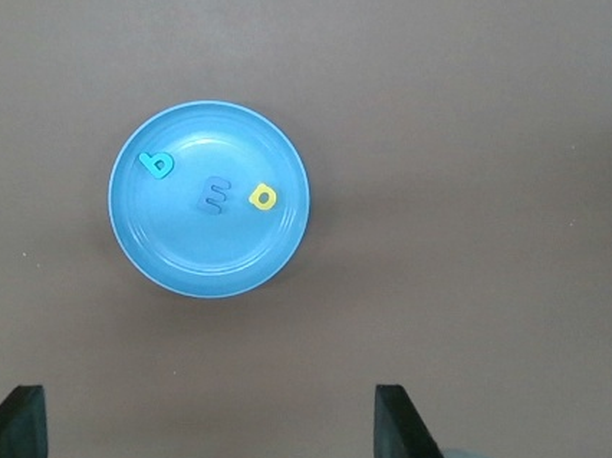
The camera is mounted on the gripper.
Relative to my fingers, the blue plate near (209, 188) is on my left.
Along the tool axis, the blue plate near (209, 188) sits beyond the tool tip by 40 cm.
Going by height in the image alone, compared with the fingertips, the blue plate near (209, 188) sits higher.
